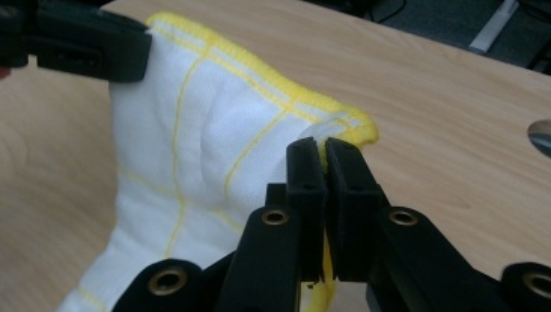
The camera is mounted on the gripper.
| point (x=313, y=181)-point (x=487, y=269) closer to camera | point (x=313, y=181) |
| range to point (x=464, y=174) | 24.2 centimetres |
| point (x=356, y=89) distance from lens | 31.3 centimetres |
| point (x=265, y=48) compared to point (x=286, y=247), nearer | point (x=286, y=247) |
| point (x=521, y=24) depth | 143.6 centimetres |
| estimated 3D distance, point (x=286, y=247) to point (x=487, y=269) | 19.5 centimetres |
